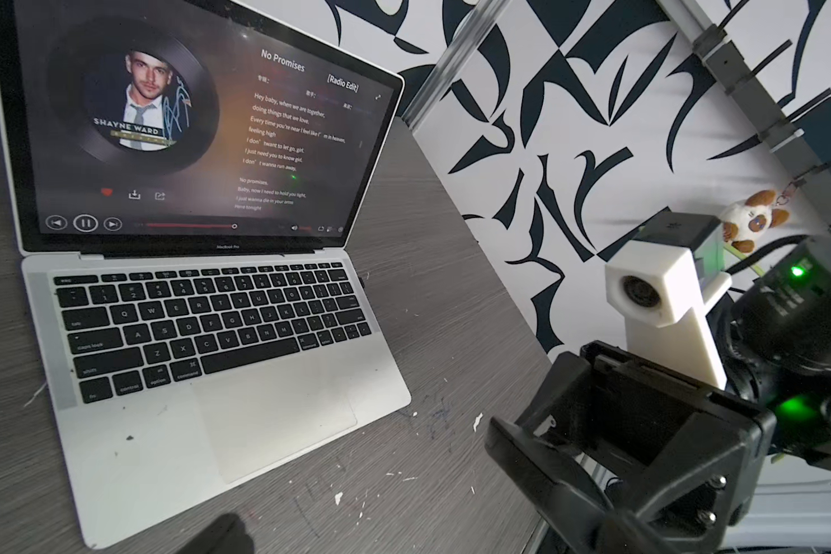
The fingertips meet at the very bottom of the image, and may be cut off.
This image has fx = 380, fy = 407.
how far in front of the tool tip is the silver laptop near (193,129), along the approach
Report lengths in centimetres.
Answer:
26.8cm.
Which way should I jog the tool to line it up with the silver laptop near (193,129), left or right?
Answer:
Left.
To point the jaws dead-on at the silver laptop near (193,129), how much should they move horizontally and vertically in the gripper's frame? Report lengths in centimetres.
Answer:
Left by 17.8cm; up by 8.2cm.
